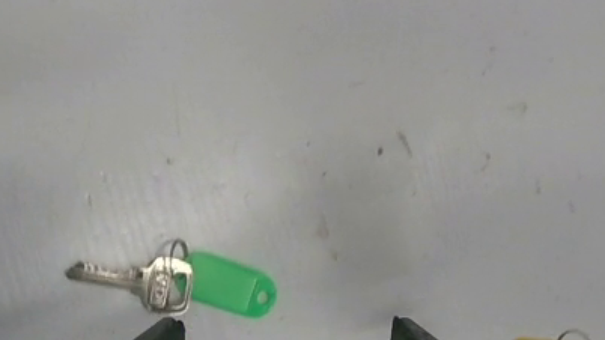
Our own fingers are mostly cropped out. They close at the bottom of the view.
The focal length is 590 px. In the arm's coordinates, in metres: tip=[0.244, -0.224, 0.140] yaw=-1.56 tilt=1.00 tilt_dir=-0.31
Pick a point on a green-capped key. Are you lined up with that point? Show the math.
Green-capped key: pixel (237, 288)
Where the gripper would land if it went straight down: (171, 308)
Gap right in the image: about 0.029 m
Gap up in the image: about 0.009 m
Image right, in the arm's axes = (cos(yaw), sin(yaw)) = (cos(-1.56), sin(-1.56)) = (0.011, -1.000)
Image up, in the arm's axes = (-sin(yaw), cos(yaw)) = (1.000, 0.011)
Move = gap right * image right + gap up * image up = 0.029 * (0.011, -1.000) + 0.009 * (1.000, 0.011) = (0.009, -0.029) m
Goal = tip + move = (0.244, -0.224) + (0.009, -0.029) = (0.253, -0.253) m
Distance to move = sqrt(0.009^2 + (-0.029)^2) = 0.030 m
Lined up (within 0.02 m)? 0.030 >= 0.02, so no
